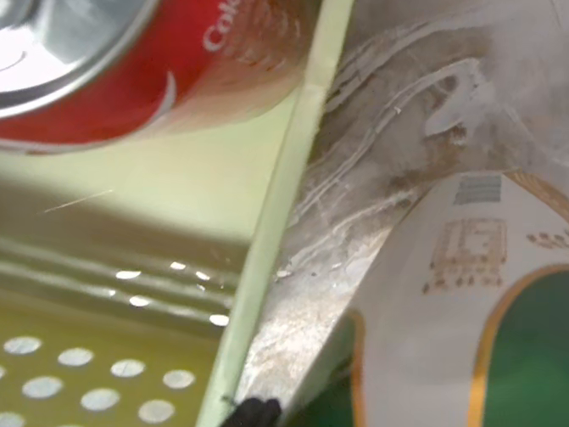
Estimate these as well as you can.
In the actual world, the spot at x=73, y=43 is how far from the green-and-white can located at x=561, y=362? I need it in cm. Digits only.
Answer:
7.8
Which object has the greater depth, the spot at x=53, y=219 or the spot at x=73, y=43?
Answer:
spot at x=53, y=219
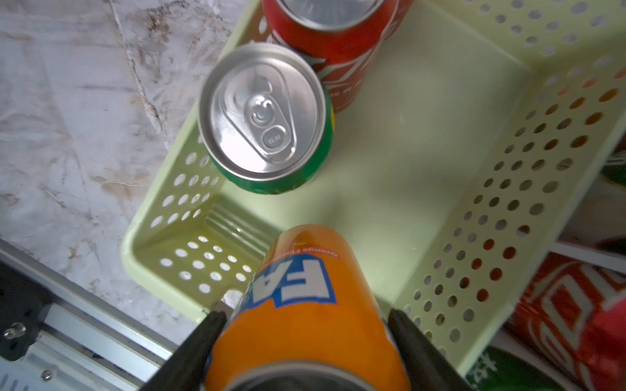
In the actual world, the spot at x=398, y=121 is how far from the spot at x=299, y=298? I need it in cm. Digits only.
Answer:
18.6
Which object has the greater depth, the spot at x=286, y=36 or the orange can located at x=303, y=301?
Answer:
spot at x=286, y=36
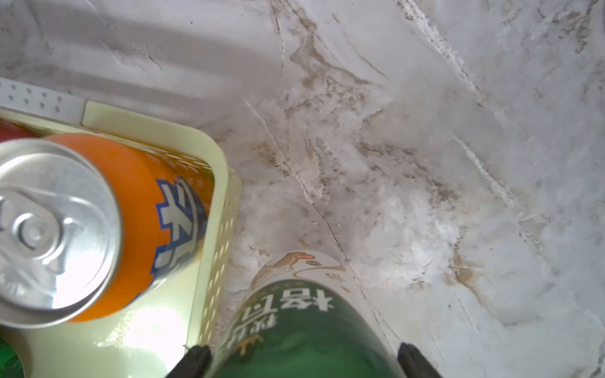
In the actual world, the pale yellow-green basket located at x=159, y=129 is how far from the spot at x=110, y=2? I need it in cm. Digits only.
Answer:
15.1
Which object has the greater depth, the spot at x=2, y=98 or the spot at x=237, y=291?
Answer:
spot at x=237, y=291
